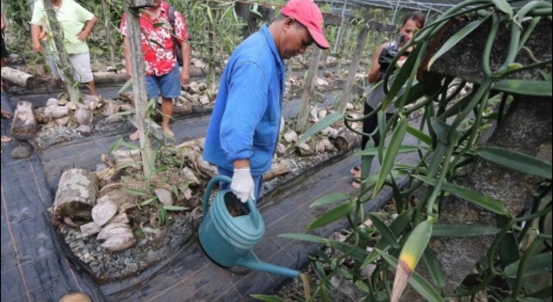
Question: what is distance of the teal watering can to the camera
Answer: 5.9 ft.

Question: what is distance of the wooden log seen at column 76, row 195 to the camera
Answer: 7.6 ft.

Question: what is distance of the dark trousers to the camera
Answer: 10.2 ft.

